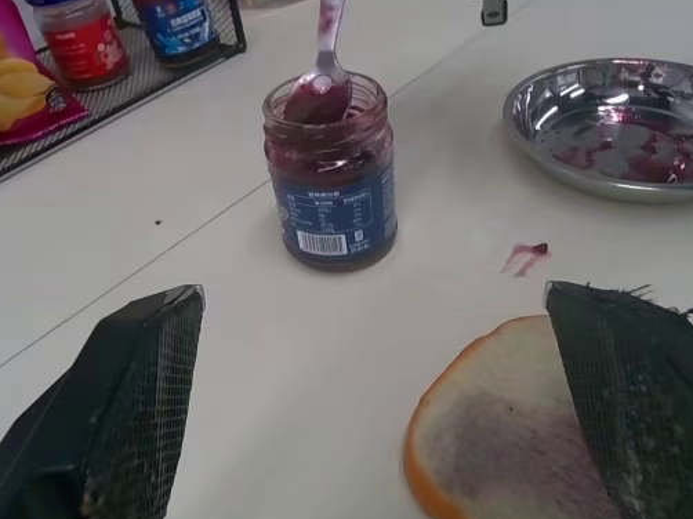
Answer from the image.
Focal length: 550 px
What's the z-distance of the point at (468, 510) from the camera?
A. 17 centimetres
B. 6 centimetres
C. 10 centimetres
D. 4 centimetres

A. 17 centimetres

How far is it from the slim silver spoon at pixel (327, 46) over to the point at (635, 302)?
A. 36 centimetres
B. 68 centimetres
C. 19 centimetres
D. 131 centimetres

C. 19 centimetres

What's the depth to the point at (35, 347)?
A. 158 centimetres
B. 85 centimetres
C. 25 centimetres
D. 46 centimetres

C. 25 centimetres

